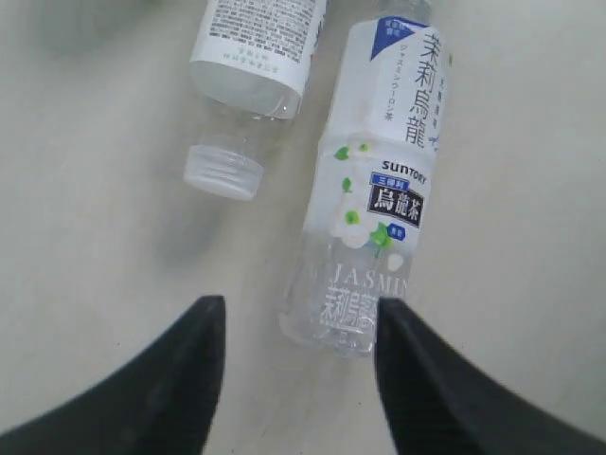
Measure how far the jasmine bottle located at (379, 190) is from the gripper's fingertips.
[a] 0.119 meters
[b] 0.042 meters
[c] 0.071 meters
a
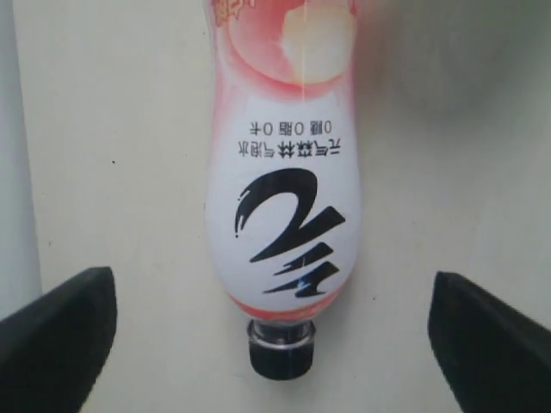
Measure how far the black-capped red-pink bottle located at (284, 207) is from the gripper's fingertips.
[a] 0.038 meters
[b] 0.063 meters
[c] 0.023 meters
a
